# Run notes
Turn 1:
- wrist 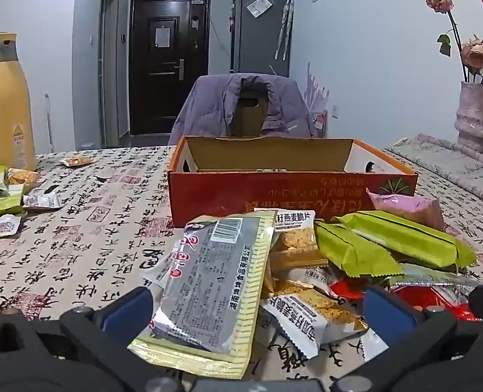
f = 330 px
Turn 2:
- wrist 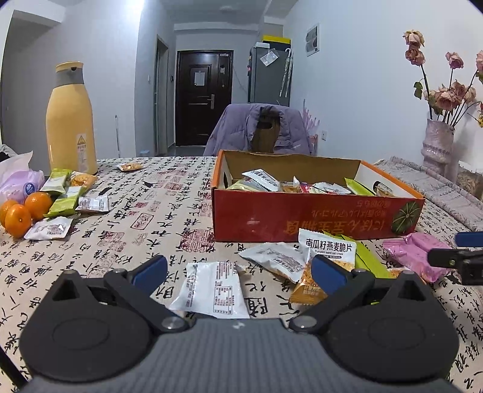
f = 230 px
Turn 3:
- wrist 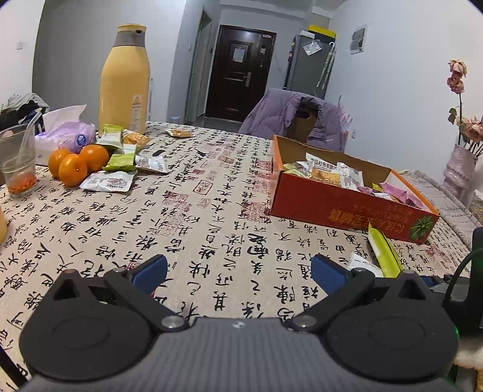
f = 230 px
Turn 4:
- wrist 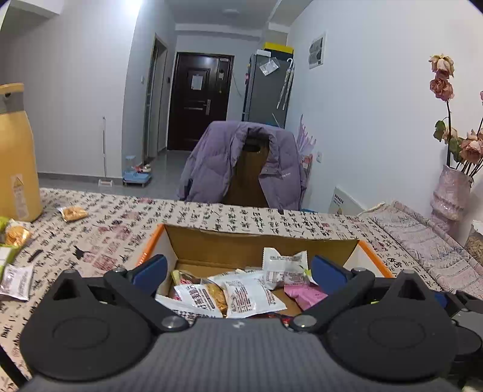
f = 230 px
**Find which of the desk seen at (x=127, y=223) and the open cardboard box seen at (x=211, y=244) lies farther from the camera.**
desk

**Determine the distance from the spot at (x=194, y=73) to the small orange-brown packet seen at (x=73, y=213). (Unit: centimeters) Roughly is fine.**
443

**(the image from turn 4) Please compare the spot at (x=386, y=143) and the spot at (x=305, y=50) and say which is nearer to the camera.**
spot at (x=386, y=143)

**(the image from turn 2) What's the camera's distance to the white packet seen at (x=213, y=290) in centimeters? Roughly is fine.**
18

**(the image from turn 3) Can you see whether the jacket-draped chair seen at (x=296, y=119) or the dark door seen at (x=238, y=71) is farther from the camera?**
dark door

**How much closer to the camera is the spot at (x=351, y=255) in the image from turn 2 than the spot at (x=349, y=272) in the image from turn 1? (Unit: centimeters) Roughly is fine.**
5

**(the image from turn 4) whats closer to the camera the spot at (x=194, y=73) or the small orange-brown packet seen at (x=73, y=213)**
small orange-brown packet seen at (x=73, y=213)

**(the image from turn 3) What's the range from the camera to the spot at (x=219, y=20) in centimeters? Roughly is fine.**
349

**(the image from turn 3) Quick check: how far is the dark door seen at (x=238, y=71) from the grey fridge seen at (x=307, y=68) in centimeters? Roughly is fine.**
201

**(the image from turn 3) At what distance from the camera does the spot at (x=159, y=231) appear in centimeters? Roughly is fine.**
25

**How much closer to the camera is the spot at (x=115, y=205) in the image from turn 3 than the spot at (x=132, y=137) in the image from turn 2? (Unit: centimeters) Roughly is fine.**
218

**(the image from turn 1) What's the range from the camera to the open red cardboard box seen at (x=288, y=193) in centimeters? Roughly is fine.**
39

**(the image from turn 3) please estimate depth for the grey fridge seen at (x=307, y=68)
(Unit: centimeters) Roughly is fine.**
259

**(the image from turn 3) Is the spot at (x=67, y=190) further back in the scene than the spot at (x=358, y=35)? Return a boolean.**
False

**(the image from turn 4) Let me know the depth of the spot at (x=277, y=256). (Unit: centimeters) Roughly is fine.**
33

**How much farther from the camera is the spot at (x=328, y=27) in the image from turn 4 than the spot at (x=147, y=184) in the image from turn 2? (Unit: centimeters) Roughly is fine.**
105

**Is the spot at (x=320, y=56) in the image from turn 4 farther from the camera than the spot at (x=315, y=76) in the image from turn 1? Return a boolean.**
False

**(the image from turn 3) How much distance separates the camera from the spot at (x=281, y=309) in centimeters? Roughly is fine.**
19

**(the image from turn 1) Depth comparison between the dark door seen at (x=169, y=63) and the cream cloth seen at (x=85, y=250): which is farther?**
dark door

